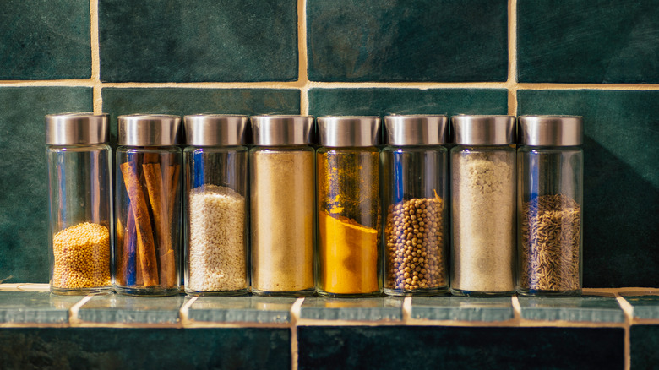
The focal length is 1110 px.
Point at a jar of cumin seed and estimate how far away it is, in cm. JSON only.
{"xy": [549, 205], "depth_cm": 68.5}
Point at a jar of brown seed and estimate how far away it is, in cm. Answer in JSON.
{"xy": [415, 205], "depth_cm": 68.6}
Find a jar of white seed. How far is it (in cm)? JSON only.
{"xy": [215, 205], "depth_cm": 68.9}
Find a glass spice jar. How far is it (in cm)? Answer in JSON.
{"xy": [79, 203], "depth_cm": 70.6}
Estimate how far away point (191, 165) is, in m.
0.697
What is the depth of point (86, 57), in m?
0.747
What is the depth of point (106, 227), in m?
0.710
